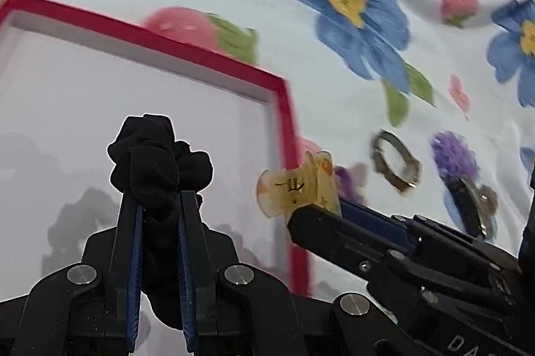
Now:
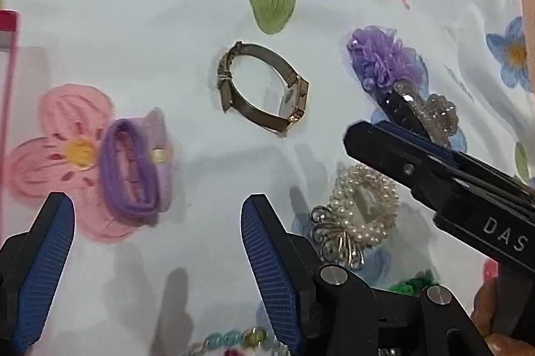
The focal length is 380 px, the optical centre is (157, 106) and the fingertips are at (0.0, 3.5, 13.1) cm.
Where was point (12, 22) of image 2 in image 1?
[281, 86]
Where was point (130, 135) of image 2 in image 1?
[345, 177]
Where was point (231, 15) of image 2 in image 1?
[376, 109]
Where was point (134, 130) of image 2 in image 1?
[347, 174]
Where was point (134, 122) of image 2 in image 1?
[346, 169]
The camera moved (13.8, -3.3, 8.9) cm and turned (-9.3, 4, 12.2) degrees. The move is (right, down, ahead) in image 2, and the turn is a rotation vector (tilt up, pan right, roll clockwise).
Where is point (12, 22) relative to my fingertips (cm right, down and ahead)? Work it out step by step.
In image 1: (281, 86)
Lens distortion: significant, but it mostly cancels in the depth
Corrected for the turn = (281, 86) rotated by (9.3, -4, -12.2) degrees = (242, 1)
Shift in x = 242 − 12 = 230 px
Pixels from centre = 242 − 157 = 85 px
Depth = (focal length × move right − pixels from centre × move ahead) ÷ shift = (380 × 13.8 − 85 × 8.9) ÷ 230 = (5244 − 756.5) ÷ 230 = 4487.5 ÷ 230 = 19.5 cm
Right of the camera ≈ -8.0 cm
Down from the camera ≈ -4.6 cm
From the fingertips = (right, down, depth) − fingertips = (-8.0, -4.6, 19.5) − (0.0, 3.5, 13.1) = (-8.0, -8.1, 6.4) cm
If I closed now, would that point be between the fingertips? no
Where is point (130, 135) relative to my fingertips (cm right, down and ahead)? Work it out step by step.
In image 1: (345, 177)
Lens distortion: too large to triangulate
Depth ≈ 18.4 cm
Right of the camera = (x − centre x) × depth ÷ focal length = (130 − 157) × 18.4 ÷ 380 = -1.3 cm
Down from the camera = (y − centre y) × depth ÷ focal length = (135 − 106) × 18.4 ÷ 380 = 1.4 cm
From the fingertips = (right, down, depth) − fingertips = (-1.3, 1.4, 18.4) − (0.0, 3.5, 13.1) = (-1.3, -2.1, 5.3) cm
If I closed now, would that point be between the fingertips? no
